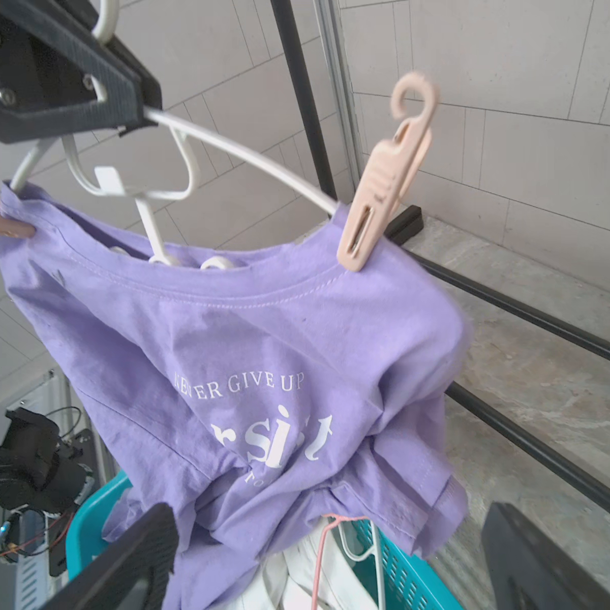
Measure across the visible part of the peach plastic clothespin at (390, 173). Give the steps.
True size ≈ 1.8 cm
Edge pixels: (366, 165), (411, 181)
Size in the image = √((411 − 366)² + (181 − 165)²) = 48 px
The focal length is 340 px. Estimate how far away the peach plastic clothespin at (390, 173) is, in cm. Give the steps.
Depth = focal length × true size ÷ size in the image = 340 × 1.8 ÷ 48 = 12.8 cm
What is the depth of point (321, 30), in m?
0.682
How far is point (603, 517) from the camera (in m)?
0.333
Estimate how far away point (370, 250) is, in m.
0.154
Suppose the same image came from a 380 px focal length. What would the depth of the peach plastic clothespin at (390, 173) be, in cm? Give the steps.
Depth = focal length × true size ÷ size in the image = 380 × 1.8 ÷ 48 = 14.2 cm
